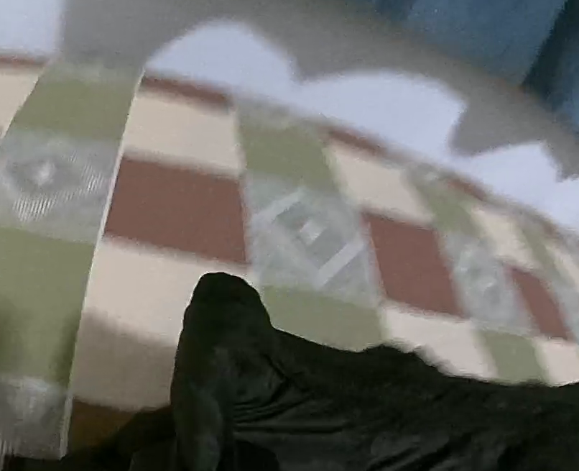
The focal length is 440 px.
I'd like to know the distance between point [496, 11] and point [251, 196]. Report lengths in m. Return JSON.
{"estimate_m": 0.404}

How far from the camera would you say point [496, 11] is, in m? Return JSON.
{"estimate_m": 0.458}

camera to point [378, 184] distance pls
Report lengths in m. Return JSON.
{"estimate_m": 0.448}

